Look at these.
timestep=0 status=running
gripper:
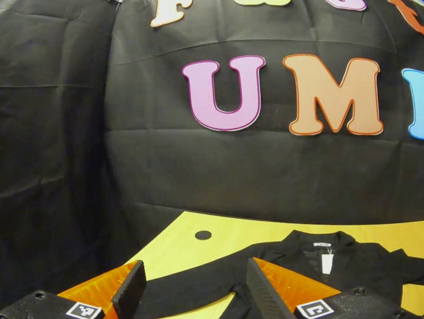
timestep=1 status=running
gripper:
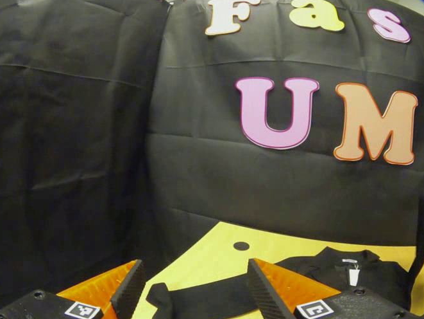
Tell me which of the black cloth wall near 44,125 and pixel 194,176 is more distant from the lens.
pixel 194,176
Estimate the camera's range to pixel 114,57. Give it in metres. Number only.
0.621
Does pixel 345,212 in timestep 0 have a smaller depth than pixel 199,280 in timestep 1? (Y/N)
N
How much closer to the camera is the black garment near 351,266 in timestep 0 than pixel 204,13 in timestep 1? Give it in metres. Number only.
0.458
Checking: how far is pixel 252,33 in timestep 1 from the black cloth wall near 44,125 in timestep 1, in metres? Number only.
0.848
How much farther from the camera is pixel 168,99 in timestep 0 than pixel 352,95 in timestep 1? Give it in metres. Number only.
0.177
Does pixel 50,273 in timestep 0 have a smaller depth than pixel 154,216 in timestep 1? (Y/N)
Y
